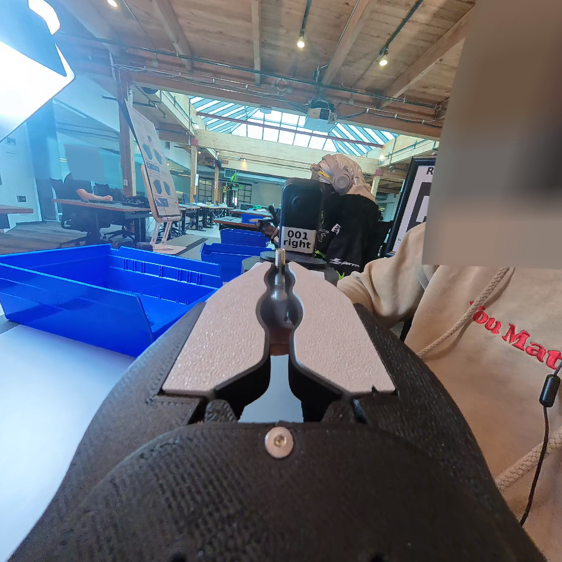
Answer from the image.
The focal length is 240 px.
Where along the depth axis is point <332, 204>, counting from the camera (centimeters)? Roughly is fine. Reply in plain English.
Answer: 106 centimeters.
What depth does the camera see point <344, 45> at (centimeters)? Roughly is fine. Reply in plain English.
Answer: About 314 centimeters from the camera.
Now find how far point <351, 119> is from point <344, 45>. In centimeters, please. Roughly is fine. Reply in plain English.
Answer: The distance is about 155 centimeters.
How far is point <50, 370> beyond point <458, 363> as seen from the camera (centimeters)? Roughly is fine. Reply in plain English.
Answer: Estimated 5 centimeters.
